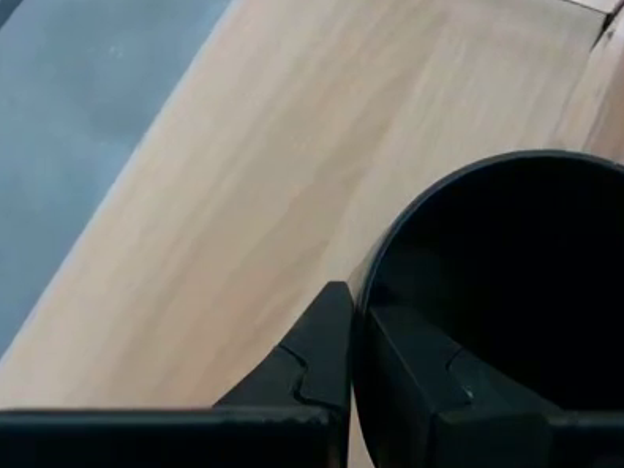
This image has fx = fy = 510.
Query: Looking at this photo, would you say the spot at (x=108, y=255) is nearer to the camera than the spot at (x=125, y=11)?
(1) Yes (2) No
Result: (1)
Query: distance from camera to the spot at (x=18, y=38)?
(1) 72 cm (2) 150 cm
Result: (2)
Query: Estimate the camera's range to the spot at (x=15, y=54).
(1) 246 cm (2) 408 cm (3) 90 cm (4) 149 cm
Result: (4)
Query: Need the closer of the spot at (x=615, y=15) and the spot at (x=13, y=75) to the camera.
(1) the spot at (x=615, y=15) (2) the spot at (x=13, y=75)
Result: (1)
